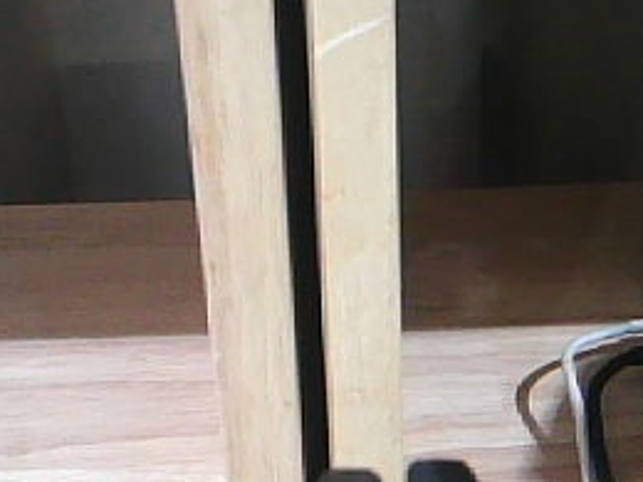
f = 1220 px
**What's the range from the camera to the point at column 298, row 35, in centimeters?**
I'd estimate 25.0 cm.

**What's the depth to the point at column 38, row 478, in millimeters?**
I'd estimate 395 mm.

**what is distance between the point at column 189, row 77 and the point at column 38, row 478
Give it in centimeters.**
Roughly 19.9 cm in a straight line.

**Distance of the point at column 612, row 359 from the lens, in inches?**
The point at column 612, row 359 sits about 16.5 in away.

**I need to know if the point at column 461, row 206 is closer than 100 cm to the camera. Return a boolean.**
true

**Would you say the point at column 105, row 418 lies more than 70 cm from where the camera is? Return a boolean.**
false

